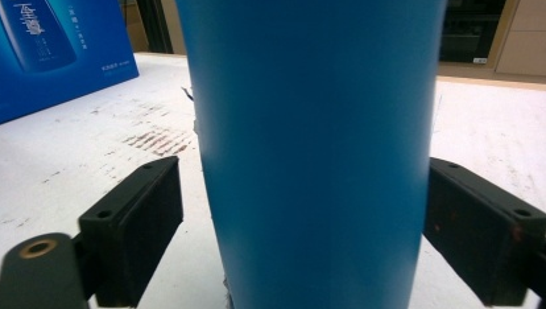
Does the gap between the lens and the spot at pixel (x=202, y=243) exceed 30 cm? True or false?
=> False.
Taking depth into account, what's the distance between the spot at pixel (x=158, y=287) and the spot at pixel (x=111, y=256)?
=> Around 9.3 cm.
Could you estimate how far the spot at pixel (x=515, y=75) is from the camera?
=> The spot at pixel (x=515, y=75) sits about 188.6 cm away.
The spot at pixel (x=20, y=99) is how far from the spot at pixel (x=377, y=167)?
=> That's roughly 46.6 cm.
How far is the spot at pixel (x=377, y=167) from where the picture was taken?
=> That's 3.5 cm.
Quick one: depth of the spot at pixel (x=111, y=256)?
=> About 6.2 cm from the camera.
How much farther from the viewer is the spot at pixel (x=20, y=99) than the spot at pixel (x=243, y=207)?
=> Something like 30.7 cm.
